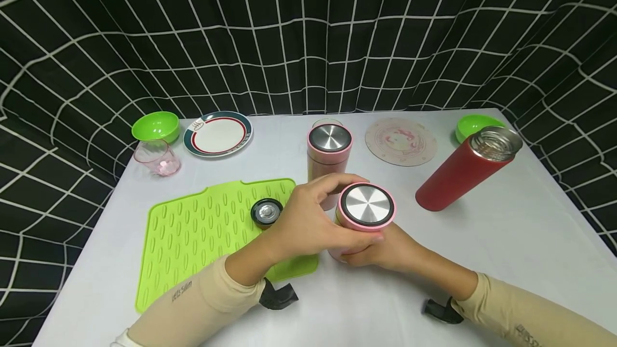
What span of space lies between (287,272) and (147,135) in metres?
0.499

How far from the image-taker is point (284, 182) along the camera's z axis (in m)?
0.526

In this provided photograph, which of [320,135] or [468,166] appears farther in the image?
[468,166]

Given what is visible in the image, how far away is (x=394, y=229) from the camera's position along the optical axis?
1.169 ft

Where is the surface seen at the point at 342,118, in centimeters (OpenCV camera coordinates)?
(10.9, -16.9, 63.8)

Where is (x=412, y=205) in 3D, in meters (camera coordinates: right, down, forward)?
(0.235, 0.076, 0.495)

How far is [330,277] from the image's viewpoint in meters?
0.411

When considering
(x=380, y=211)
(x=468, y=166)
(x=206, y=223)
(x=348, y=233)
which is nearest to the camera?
(x=348, y=233)

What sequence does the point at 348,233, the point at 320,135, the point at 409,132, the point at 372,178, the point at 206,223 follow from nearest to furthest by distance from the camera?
the point at 348,233 < the point at 320,135 < the point at 206,223 < the point at 372,178 < the point at 409,132

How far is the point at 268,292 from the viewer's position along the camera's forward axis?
1.004ft

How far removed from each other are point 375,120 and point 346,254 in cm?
42.0

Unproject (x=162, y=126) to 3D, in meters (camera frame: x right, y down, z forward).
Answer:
(-0.368, -0.137, 0.599)

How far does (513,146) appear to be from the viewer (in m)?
0.320

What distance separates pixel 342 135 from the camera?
0.315 metres

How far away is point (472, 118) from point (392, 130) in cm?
18.0

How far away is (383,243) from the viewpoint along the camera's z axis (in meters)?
0.334

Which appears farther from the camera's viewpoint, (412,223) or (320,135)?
(412,223)

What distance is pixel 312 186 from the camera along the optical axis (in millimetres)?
262

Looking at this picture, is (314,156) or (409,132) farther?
(409,132)

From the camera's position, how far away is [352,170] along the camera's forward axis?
549mm

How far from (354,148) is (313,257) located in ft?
1.042

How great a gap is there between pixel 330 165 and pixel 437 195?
9.92 inches

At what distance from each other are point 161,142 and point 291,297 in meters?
0.472
